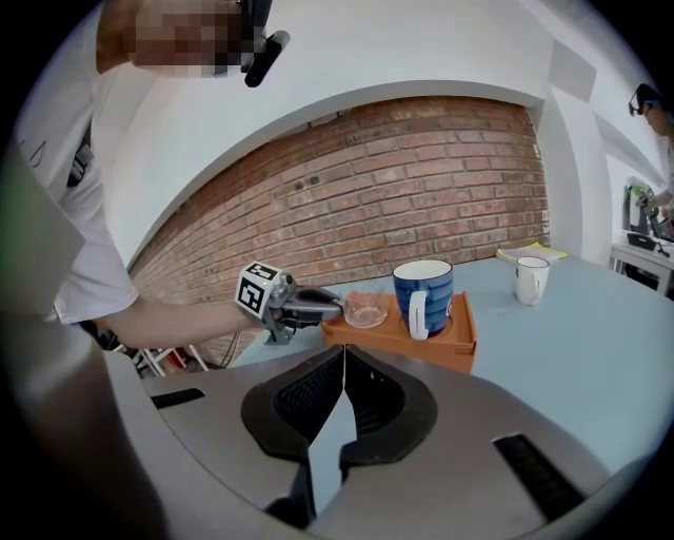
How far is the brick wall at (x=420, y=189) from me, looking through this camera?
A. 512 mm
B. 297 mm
A

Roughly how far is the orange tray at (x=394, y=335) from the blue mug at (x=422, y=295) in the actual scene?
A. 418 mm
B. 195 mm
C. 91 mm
C

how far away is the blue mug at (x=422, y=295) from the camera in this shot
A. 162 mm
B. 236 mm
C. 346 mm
A

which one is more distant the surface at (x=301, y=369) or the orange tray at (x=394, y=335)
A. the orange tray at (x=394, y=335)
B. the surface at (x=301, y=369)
A

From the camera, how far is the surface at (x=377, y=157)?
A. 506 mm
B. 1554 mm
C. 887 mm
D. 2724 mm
A

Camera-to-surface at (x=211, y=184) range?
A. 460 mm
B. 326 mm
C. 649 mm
C

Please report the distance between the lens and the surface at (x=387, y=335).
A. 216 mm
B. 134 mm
A

